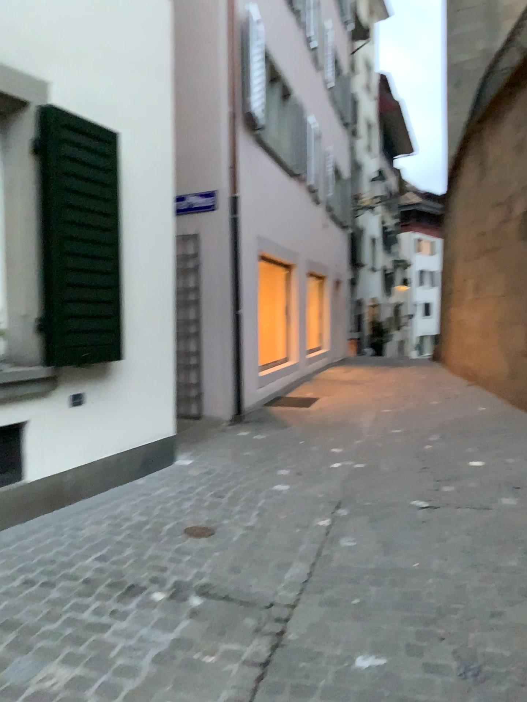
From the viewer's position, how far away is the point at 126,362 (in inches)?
171

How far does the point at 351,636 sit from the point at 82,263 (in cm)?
267

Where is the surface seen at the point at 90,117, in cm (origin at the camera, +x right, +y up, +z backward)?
(-115, 151, -392)

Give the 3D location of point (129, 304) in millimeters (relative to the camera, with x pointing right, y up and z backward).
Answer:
(-991, 290, -4336)

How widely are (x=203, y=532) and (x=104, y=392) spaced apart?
130 cm

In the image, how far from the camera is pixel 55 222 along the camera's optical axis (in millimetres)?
3494

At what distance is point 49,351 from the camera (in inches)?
138

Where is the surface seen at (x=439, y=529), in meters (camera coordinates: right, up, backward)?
(1.02, -1.07, -3.37)

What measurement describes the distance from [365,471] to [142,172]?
289cm

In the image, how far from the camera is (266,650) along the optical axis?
225 cm

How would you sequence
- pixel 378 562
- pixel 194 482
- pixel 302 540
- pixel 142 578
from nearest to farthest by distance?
pixel 142 578
pixel 378 562
pixel 302 540
pixel 194 482

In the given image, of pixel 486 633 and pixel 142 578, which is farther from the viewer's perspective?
pixel 142 578

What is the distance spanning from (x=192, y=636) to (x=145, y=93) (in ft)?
12.6

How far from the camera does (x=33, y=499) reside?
3510 mm

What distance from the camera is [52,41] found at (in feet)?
11.8

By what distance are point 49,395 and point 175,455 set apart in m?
1.57

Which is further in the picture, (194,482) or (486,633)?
(194,482)

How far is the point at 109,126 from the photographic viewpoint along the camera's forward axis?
411 cm

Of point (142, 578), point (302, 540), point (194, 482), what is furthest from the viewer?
point (194, 482)

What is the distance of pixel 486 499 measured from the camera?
12.5 ft

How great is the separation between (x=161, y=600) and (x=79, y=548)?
0.71 meters

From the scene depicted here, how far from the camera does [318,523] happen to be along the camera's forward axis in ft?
11.6
